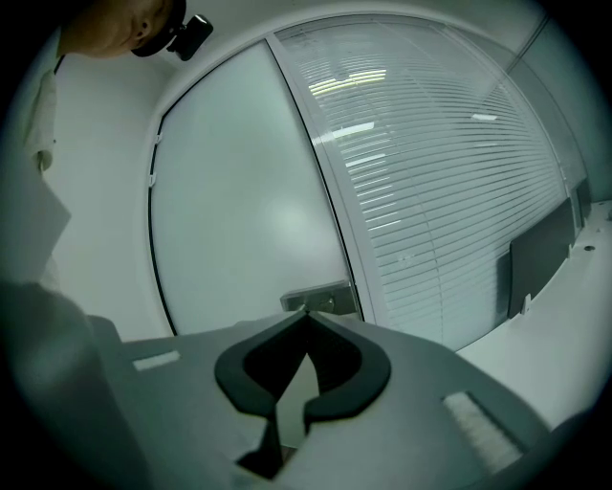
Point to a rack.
No rack in this image
